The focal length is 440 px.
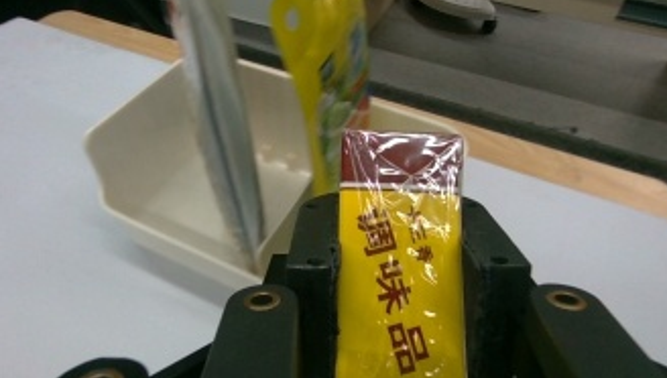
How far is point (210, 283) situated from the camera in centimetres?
32.3

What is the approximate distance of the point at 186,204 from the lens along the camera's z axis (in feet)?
1.213

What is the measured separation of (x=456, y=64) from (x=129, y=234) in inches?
58.62

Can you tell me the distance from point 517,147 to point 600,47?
5.240 ft

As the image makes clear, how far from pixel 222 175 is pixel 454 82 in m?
1.447

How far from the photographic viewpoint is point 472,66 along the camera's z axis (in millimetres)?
1609

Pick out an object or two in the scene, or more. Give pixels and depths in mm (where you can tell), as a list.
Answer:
- clear pouch [214,110]
- yellow pouch [330,57]: 183 mm
- tray [137,175]: 342 mm

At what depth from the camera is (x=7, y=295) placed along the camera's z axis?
316 mm

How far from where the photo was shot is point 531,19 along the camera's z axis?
1.840 metres

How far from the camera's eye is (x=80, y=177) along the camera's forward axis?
0.393 metres

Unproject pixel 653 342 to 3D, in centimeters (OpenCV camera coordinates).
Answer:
(22.1, 10.6, 29.1)

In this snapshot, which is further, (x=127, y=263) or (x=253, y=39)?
(x=253, y=39)

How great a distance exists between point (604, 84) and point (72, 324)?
5.720ft

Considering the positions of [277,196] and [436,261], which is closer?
[436,261]

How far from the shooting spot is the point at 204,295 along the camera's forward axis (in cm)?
31.6

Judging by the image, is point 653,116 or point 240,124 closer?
point 240,124

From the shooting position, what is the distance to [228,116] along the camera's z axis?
0.632ft

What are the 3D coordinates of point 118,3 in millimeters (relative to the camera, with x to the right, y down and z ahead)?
(-710, -616, 1498)
